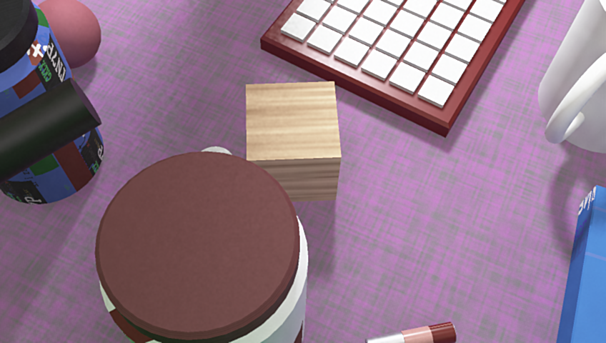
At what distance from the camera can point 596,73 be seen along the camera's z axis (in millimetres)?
314

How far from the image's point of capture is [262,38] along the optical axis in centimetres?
40.8

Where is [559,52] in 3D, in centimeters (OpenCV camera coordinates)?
(14.7, -6.8, 37.4)

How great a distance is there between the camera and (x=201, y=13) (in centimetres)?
43.4

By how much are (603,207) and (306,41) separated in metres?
0.20

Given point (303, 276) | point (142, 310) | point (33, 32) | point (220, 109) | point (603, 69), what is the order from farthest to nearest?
point (220, 109) → point (603, 69) → point (33, 32) → point (303, 276) → point (142, 310)

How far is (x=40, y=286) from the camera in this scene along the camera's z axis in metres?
0.34

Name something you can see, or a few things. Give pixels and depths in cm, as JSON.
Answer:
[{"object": "block", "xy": [295, 136], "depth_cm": 33.1}, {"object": "jar", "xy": [204, 254], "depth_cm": 22.8}]

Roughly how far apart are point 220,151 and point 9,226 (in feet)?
0.40

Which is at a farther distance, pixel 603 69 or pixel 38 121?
pixel 603 69

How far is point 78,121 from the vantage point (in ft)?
0.82

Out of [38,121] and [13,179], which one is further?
[13,179]

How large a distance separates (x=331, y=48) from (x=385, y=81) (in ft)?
0.13

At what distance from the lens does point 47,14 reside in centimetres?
37.6

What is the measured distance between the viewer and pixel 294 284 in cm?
24.0

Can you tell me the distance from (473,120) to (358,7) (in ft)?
0.34

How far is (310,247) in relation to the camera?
352 millimetres

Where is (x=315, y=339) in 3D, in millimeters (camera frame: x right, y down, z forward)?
(6, 84, 327)
